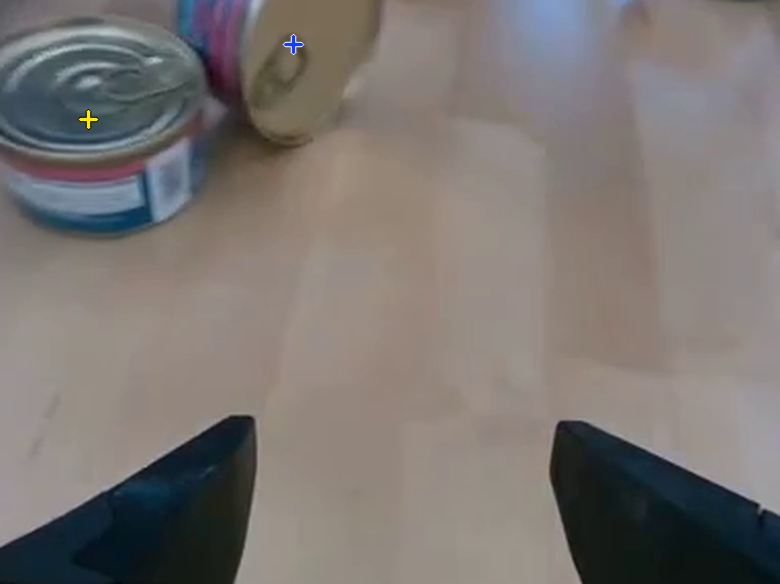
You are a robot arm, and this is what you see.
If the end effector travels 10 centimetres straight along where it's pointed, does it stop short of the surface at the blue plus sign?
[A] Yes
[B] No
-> A
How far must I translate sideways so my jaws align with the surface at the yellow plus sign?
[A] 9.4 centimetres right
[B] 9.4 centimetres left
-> B
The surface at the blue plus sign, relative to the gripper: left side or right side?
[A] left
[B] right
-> A
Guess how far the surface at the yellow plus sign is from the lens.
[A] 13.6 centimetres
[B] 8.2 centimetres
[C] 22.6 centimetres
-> C
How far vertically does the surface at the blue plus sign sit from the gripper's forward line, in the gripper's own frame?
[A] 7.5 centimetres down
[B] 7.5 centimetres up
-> B
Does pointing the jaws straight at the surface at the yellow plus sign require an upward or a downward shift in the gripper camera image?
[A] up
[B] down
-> A
